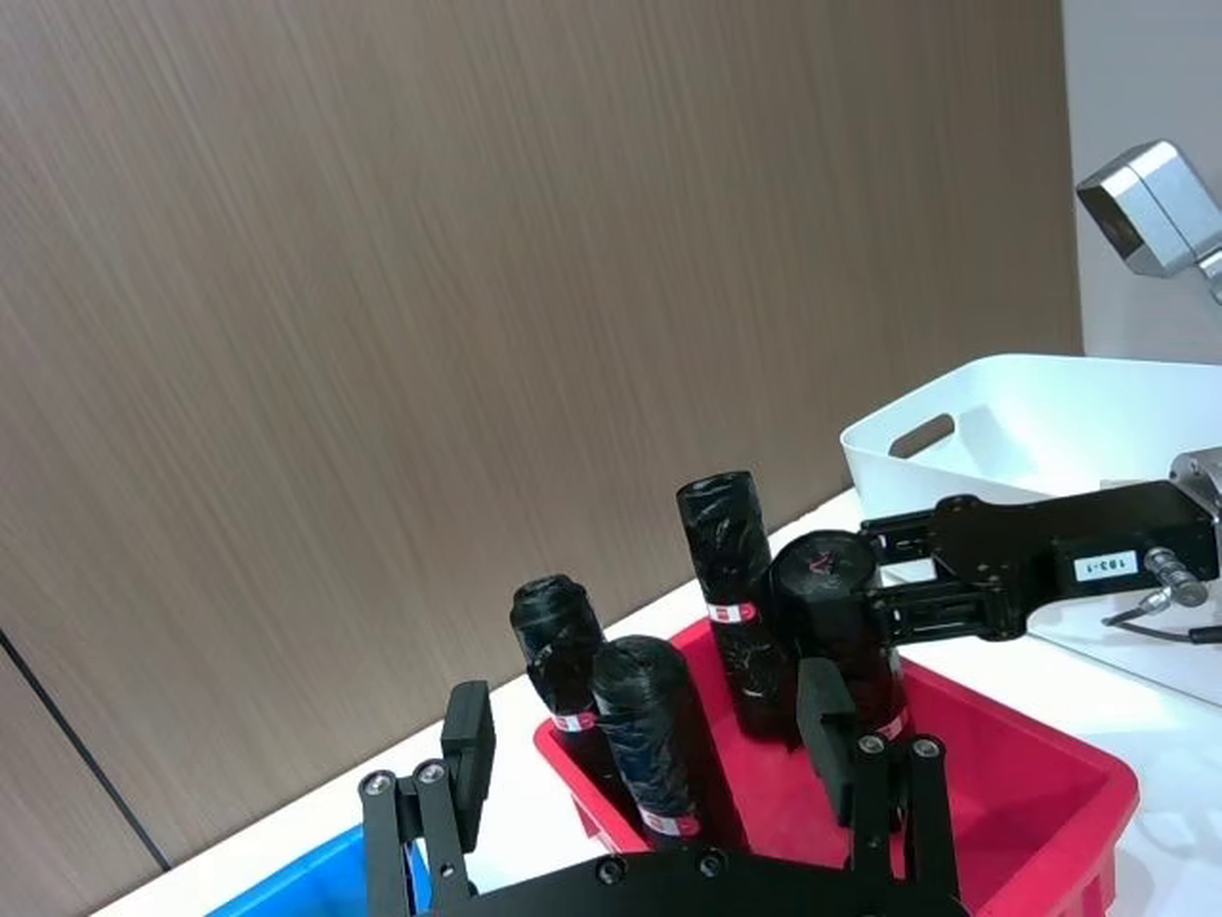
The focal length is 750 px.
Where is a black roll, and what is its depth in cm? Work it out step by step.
Location: (652, 715)
Edge pixels: (617, 765), (709, 733)
Size in the image = sqrt((709 - 617)^2 + (765 - 733)^2) = 97 px
Real size ≈ 4.0 cm
Depth = focal length * real size / size in the image = 750 * 4.0 / 97 = 30.9 cm
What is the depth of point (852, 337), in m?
0.70
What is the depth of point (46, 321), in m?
0.43
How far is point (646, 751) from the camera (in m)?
0.29
